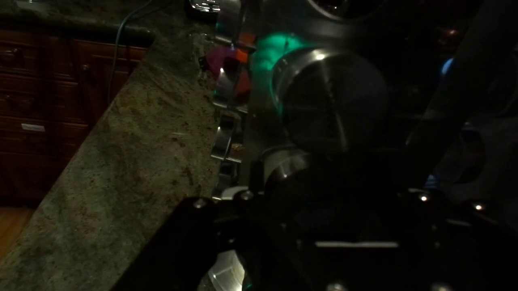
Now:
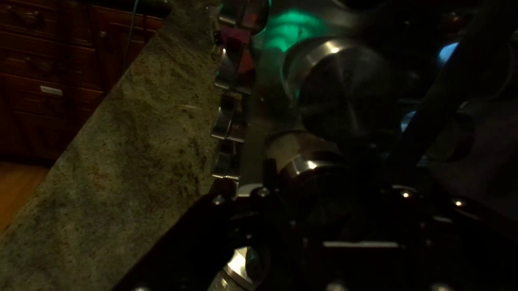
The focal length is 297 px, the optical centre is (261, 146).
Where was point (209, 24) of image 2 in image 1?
[193, 51]
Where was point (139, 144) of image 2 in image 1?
[129, 178]
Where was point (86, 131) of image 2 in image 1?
[72, 169]
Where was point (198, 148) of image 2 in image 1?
[192, 177]
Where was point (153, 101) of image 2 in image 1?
[142, 131]
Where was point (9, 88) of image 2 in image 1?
out of view
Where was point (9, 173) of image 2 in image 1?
out of view
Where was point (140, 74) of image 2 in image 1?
[126, 105]
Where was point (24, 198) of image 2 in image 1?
[6, 242]
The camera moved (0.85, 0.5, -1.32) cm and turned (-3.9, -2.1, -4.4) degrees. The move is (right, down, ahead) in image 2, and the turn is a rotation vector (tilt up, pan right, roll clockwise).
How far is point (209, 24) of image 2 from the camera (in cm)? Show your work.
In image 1: (193, 51)
Lens distortion: small
With the camera's turn undone = (193, 51) rotated by (3.9, 2.1, 4.4) degrees = (211, 24)
Shift in x = 211 − 209 = 2 px, too small to triangulate
Depth by eye ≈ 73.7 cm
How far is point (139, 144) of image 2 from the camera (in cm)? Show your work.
In image 1: (129, 178)
Lens distortion: small
With the camera's turn undone = (129, 178) rotated by (3.9, 2.1, 4.4) degrees = (141, 148)
Shift in y = 148 − 144 = 4 px, too small to triangulate
Depth by eye ≈ 40.9 cm
